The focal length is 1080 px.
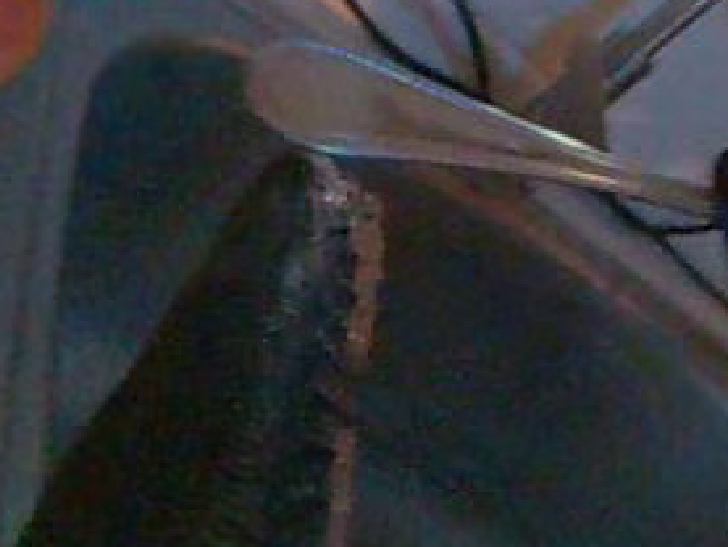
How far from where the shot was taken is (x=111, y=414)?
0.243 ft

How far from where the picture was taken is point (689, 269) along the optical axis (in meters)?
0.589

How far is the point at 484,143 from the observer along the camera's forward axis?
121 mm

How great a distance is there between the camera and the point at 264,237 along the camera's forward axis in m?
0.084

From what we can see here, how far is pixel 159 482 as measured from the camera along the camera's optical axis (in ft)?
0.221

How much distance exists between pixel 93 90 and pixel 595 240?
309 millimetres

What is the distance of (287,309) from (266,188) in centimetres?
1.9

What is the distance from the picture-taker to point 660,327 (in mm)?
542

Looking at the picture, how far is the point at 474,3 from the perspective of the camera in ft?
1.719

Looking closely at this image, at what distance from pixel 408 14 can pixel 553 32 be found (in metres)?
0.085

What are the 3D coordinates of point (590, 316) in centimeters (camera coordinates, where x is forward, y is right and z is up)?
(50.8, 10.7, -2.1)

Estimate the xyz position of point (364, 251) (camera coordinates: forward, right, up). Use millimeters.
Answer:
(92, 0, 2)

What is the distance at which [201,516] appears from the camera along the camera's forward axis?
0.064 meters

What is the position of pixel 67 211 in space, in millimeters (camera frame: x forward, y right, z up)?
(252, -67, 14)

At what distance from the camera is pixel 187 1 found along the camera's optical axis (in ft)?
1.207

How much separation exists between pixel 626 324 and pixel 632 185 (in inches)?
16.37
